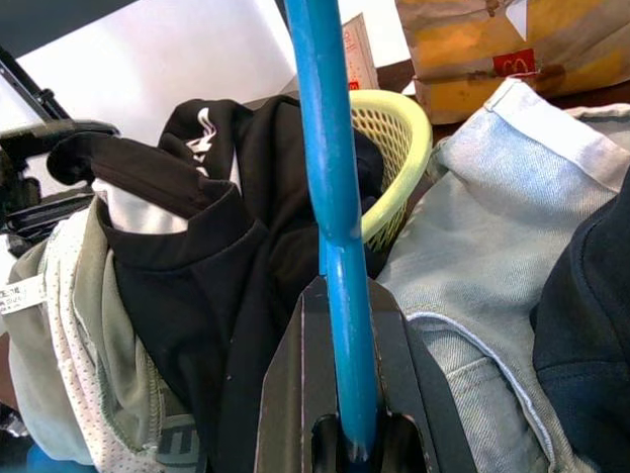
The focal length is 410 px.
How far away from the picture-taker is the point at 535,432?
0.169 metres

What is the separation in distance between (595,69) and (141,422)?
45.7 centimetres

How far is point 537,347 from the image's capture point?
18.4 centimetres

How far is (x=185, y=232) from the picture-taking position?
0.211m

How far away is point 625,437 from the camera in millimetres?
155

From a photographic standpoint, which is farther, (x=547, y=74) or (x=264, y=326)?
(x=547, y=74)

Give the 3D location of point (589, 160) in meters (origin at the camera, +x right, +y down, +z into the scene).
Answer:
(0.167, -0.047, 0.245)

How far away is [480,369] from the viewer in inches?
7.20

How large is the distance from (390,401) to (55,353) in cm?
21.8

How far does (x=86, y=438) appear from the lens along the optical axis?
0.687 feet

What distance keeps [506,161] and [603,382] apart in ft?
0.512

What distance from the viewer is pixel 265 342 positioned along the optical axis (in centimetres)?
20.3

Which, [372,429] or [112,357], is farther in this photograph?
[112,357]

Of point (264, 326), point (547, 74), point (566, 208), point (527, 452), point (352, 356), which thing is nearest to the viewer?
point (352, 356)

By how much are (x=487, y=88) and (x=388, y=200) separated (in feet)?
0.752

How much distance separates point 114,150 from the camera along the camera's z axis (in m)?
0.238

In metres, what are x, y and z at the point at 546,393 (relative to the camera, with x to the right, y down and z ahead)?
(0.098, 0.067, 0.172)

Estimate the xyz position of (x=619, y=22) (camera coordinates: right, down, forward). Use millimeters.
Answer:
(267, -187, 353)

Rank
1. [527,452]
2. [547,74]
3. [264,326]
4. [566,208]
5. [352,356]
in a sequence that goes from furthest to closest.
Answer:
1. [547,74]
2. [566,208]
3. [264,326]
4. [527,452]
5. [352,356]

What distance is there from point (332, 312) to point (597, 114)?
305mm

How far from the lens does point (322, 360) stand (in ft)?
0.243

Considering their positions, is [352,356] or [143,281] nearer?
[352,356]
